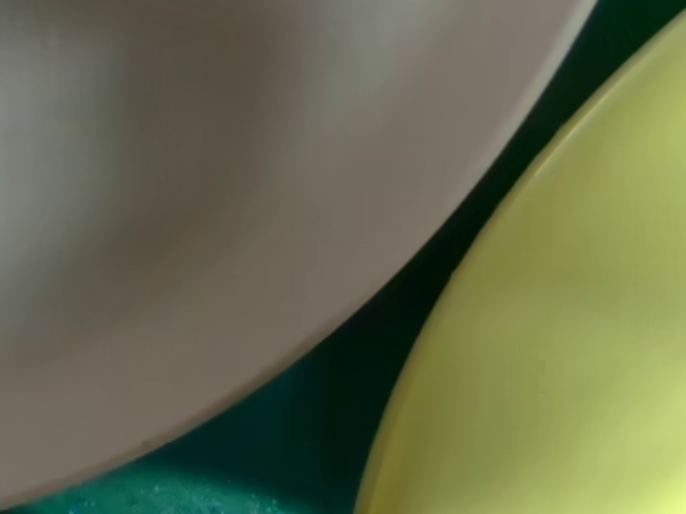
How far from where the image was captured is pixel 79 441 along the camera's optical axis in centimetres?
7.7

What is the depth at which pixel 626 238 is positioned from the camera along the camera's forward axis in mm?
93

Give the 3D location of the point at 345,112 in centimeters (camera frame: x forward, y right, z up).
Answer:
(7.7, 0.0, 1.5)

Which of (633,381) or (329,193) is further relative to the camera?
(633,381)

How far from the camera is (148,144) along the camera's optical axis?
3.20 inches

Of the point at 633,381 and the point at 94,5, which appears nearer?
the point at 94,5

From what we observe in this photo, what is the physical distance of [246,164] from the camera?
81 millimetres

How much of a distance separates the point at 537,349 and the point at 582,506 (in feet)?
0.085

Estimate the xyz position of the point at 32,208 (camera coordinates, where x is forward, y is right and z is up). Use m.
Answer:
(0.082, -0.035, 0.005)

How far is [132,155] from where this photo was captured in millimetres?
82

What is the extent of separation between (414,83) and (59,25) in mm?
38

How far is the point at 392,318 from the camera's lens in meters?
0.096

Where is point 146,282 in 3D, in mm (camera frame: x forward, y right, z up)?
(83, -22, -3)

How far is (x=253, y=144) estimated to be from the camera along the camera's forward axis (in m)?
0.081

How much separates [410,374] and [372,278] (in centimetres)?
2.8

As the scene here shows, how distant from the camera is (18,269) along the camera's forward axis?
0.274 feet

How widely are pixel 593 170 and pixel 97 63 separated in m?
0.059

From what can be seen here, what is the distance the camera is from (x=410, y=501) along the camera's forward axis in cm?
9.8

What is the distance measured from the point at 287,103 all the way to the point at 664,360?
6.2cm
